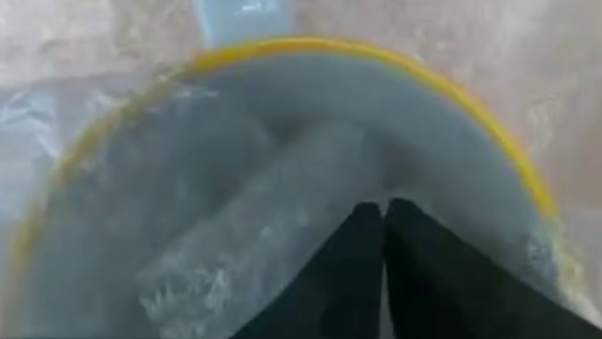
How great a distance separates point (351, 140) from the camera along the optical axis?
10.7 cm

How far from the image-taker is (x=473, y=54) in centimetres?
20.2

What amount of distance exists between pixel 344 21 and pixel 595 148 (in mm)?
102

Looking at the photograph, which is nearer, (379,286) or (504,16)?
(379,286)

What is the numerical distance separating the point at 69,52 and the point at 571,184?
0.187 metres

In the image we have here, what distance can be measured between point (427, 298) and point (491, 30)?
0.505 ft

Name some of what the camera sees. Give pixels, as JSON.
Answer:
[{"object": "mug", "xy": [289, 55]}, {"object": "bubble wrap", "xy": [289, 186]}]

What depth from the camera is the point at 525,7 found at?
205mm

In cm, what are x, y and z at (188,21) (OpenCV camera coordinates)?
(-4.2, -5.5, 20.6)

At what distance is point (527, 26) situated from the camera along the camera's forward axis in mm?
203

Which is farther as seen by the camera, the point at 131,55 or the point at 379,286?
the point at 131,55

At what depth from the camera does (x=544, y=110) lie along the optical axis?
197 mm

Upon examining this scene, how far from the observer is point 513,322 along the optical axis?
0.062 m

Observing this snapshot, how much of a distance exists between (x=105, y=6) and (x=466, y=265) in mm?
179

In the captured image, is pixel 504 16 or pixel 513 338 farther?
pixel 504 16

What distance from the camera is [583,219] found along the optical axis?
0.189m

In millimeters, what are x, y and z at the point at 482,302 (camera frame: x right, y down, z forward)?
(22, 16, 67)

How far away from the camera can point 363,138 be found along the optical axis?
0.106m
